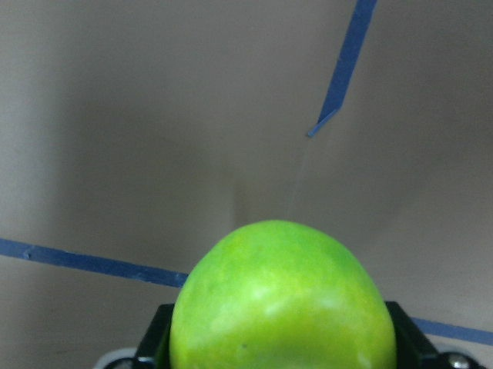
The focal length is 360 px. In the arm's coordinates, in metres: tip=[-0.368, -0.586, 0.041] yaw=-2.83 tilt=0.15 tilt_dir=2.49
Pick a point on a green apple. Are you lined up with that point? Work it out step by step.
Green apple: at (280, 297)
Spot straight below the gripper: (262, 263)
Error right in the image ≈ -0.003 m
Error up in the image ≈ 0.026 m (measured parallel to the ground, though from here the point appears below the landing spot)
Image right, in the arm's axes = (cos(yaw), sin(yaw)) = (cos(-2.83), sin(-2.83)) = (-0.952, -0.307)
Image up, in the arm's axes = (-sin(yaw), cos(yaw)) = (0.307, -0.952)
Move = error right · image right + error up · image up = -0.003 · (-0.952, -0.307) + 0.026 · (0.307, -0.952) = (0.011, -0.024) m
Goal = tip + move = (-0.368, -0.586) + (0.011, -0.024) = (-0.357, -0.610) m
Length of the move = √(0.011² + (-0.024)²) = 0.026 m
Lined up (within 0.02 m)? 0.026 ≥ 0.02, so no
